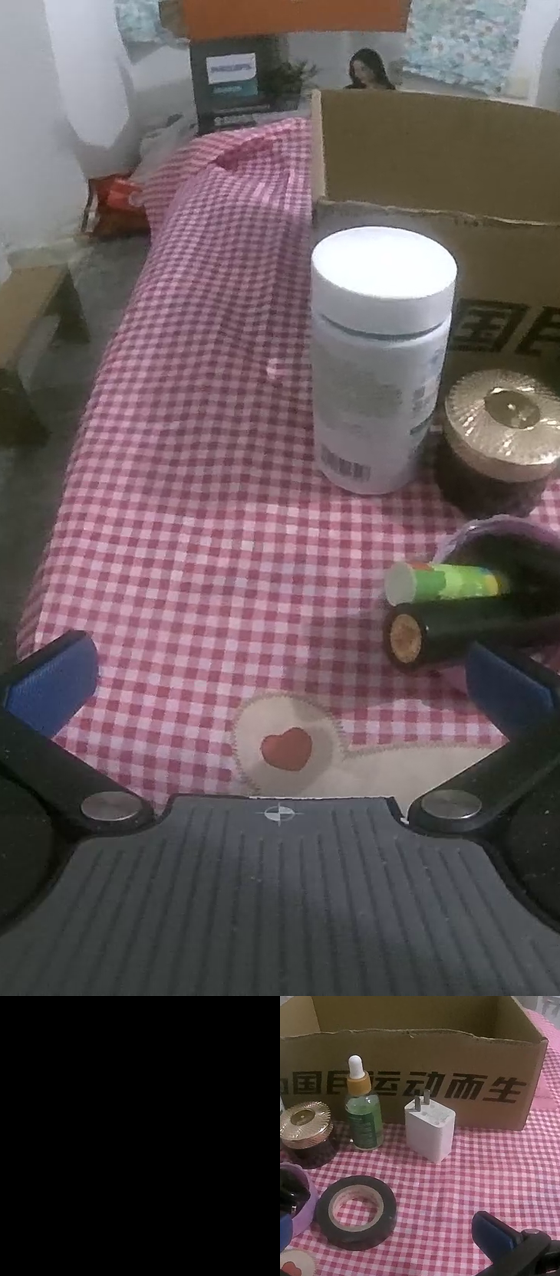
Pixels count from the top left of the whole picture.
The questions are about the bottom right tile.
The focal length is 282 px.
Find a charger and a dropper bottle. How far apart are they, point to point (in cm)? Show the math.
Charger: at (430, 1129), depth ≈ 24.4 cm
Dropper bottle: at (363, 1113), depth ≈ 25.1 cm
Gap in the image plane ≈ 6.1 cm
Depth gap = 25.1 - 24.4 = 0.7 cm
Total distance = √(gap in the image plane² + depth gap²) = √(6.1² + 0.7²) = 6.1 cm
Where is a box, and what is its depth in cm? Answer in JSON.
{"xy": [397, 1079], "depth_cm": 26.5}
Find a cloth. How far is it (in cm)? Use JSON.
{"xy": [535, 1184], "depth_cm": 23.8}
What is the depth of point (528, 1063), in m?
0.225
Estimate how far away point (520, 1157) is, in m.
0.262
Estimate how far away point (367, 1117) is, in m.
0.255
